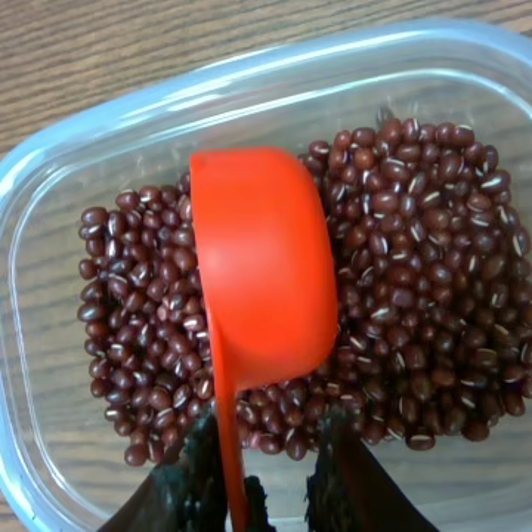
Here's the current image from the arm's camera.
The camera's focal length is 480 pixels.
**From the jaws, how far left or right is the bowl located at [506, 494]?**
Close to 3.1 inches right.

**What is the separation between the fingertips and the scoop?**
It's 1.6 inches.

**Approach-axis distance from fingertips to the bowl, please.**
1.8 inches.

